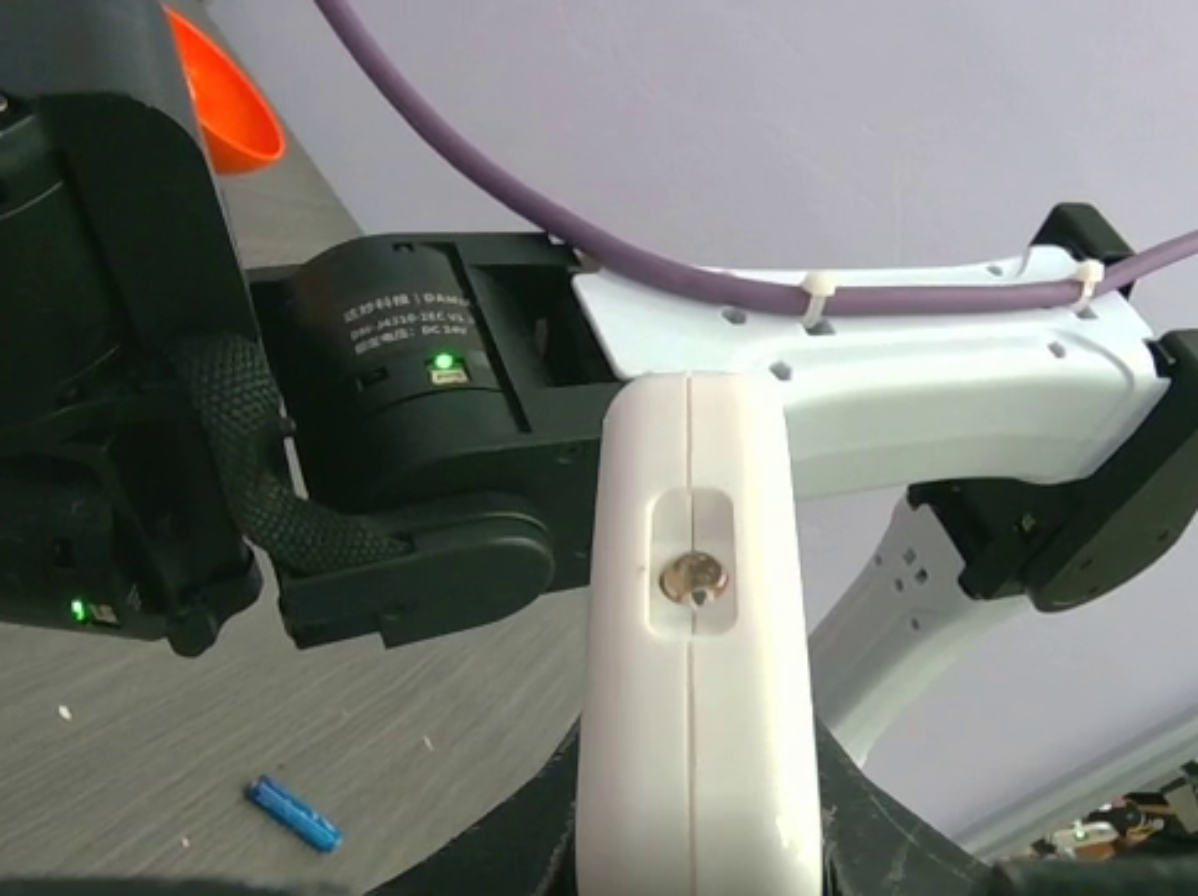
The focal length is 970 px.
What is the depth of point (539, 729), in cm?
60.8
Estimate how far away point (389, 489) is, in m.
0.18
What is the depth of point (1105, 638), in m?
0.84
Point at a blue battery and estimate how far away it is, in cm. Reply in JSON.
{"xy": [265, 793], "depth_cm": 38.8}
